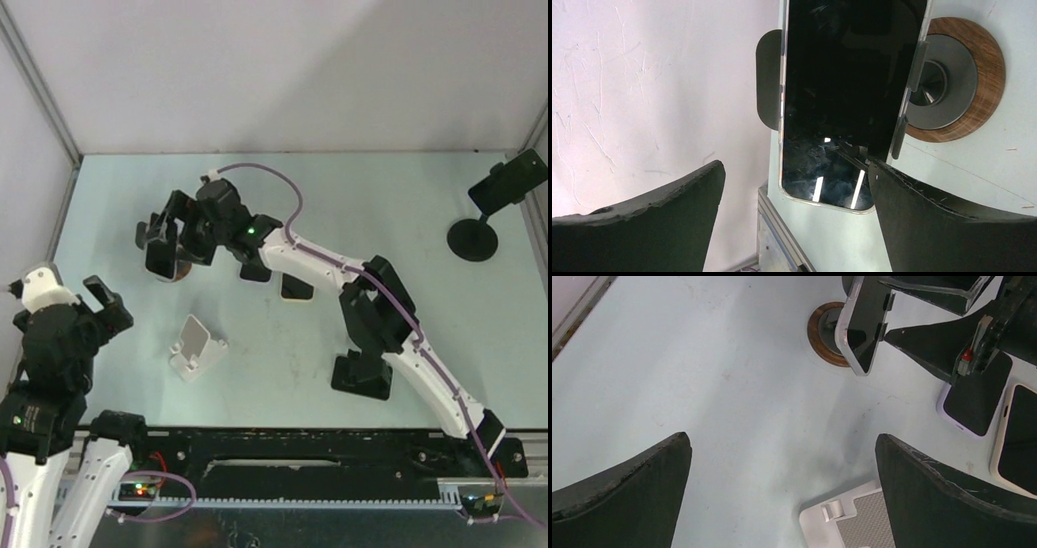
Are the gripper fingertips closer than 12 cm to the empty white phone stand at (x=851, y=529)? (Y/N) N
